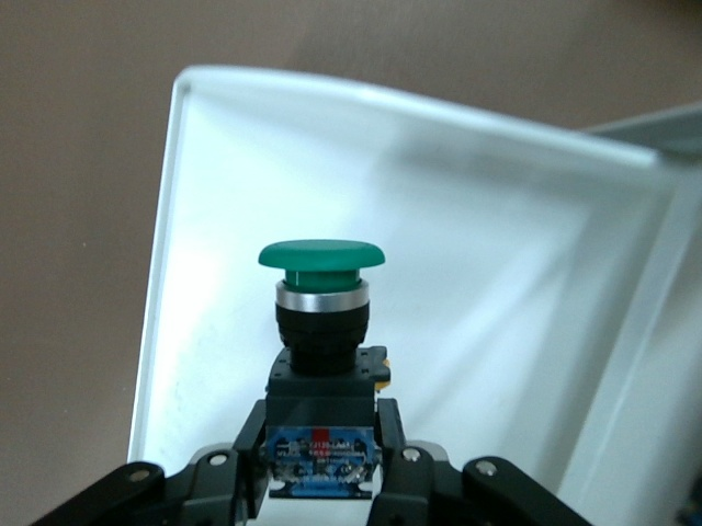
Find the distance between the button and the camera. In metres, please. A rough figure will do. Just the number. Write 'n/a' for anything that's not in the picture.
0.12

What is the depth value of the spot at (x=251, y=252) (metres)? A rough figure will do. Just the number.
0.22

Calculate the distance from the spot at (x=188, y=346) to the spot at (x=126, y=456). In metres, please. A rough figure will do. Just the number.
0.16

